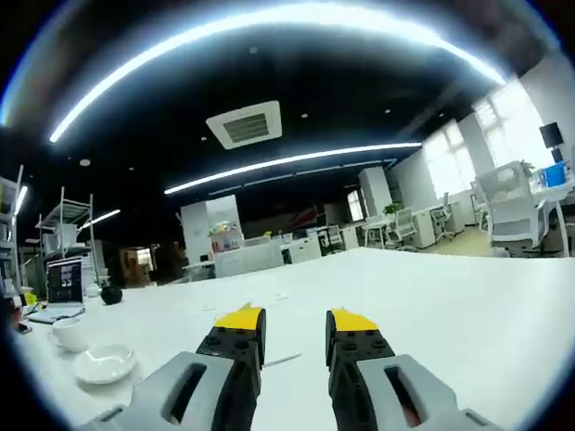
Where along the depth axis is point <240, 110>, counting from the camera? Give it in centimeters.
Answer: 206.7
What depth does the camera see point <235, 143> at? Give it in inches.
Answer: 110.8
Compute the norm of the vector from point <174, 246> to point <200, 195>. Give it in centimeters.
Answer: 176.4
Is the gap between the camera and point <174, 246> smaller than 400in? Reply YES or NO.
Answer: YES.
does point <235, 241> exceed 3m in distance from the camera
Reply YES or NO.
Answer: YES.
